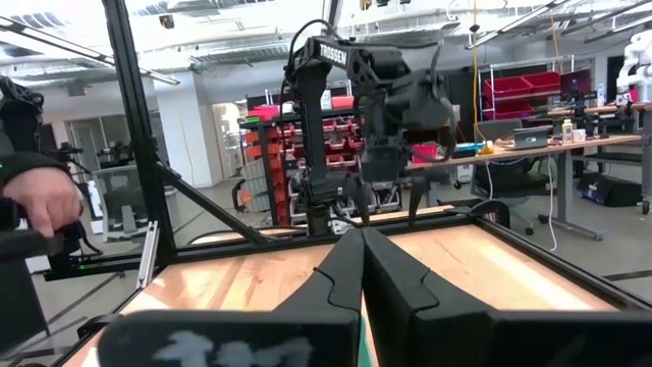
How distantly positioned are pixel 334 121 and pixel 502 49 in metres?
3.835

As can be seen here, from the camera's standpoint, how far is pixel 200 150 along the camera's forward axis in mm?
5241

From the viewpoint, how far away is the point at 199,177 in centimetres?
526.4

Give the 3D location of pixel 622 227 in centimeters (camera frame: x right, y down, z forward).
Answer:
(237.9, 34.7, 263.1)

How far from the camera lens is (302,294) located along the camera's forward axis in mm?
63

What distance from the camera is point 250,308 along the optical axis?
0.524m

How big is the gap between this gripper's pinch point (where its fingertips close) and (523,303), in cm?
44.6

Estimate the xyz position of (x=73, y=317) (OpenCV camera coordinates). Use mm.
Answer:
(-1771, 927, 2279)

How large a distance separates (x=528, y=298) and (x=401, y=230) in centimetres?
34.0

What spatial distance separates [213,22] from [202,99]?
1.171 metres

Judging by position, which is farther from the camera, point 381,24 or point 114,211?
point 381,24

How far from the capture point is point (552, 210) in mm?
2916

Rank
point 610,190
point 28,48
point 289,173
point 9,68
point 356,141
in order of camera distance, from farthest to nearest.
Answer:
point 9,68 > point 28,48 > point 610,190 > point 289,173 > point 356,141

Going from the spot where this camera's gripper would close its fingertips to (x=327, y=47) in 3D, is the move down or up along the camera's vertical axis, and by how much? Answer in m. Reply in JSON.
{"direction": "up", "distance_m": 0.259}

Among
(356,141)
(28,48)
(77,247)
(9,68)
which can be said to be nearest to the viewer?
(77,247)

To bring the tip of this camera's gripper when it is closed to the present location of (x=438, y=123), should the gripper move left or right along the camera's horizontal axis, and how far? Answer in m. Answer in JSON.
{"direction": "right", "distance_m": 0.133}

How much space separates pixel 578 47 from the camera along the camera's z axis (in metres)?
4.785

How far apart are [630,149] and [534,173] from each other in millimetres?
1235

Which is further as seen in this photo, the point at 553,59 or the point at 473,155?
the point at 553,59

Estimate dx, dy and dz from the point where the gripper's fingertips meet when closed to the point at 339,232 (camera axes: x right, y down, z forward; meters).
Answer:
(0.018, 0.094, 0.664)

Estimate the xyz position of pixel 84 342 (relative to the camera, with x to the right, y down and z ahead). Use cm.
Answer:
(-36.0, 23.3, 48.3)

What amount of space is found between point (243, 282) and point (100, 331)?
0.230 meters

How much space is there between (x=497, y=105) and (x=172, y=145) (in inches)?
182.10

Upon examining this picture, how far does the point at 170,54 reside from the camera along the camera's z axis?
499.4cm

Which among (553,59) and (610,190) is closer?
(610,190)

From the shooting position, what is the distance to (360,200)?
0.538 m

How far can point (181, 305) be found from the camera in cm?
56.0
